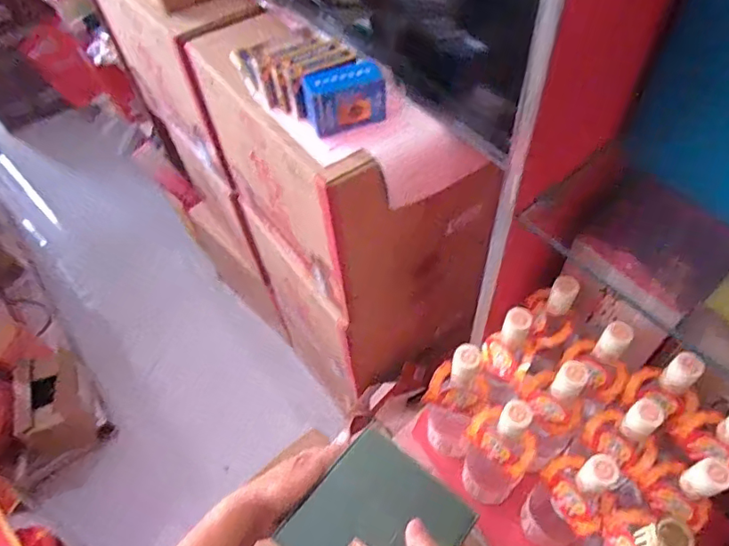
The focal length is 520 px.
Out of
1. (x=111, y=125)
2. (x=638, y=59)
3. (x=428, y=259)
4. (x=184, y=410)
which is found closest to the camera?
(x=638, y=59)

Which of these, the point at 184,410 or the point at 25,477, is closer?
the point at 25,477

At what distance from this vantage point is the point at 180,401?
5.707 ft

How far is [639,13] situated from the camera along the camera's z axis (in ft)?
1.411

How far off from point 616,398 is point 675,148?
0.944 ft

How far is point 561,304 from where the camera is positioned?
594mm

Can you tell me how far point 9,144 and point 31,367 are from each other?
1.643 metres

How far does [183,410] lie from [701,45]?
1691 mm

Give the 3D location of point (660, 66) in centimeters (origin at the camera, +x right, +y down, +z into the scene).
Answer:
(27.3, -19.1, 45.7)

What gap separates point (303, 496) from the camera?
47.0 centimetres

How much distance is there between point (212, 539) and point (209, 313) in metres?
1.440

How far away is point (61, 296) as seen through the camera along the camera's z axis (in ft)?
5.894

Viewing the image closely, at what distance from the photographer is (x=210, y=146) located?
3.177ft

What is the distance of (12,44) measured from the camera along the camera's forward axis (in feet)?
6.969

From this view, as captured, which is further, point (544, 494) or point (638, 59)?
point (544, 494)

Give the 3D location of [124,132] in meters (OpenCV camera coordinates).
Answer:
(-0.865, -0.511, 1.961)

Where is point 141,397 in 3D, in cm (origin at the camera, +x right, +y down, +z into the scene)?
(-71.1, 40.3, 173.6)

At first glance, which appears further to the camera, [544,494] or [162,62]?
[162,62]

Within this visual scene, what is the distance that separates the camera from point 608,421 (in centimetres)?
55.2

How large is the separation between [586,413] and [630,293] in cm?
15.0

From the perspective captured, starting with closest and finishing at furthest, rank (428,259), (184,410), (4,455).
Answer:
(428,259) → (4,455) → (184,410)

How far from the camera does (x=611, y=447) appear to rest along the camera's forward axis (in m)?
0.547

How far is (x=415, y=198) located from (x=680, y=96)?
325 millimetres
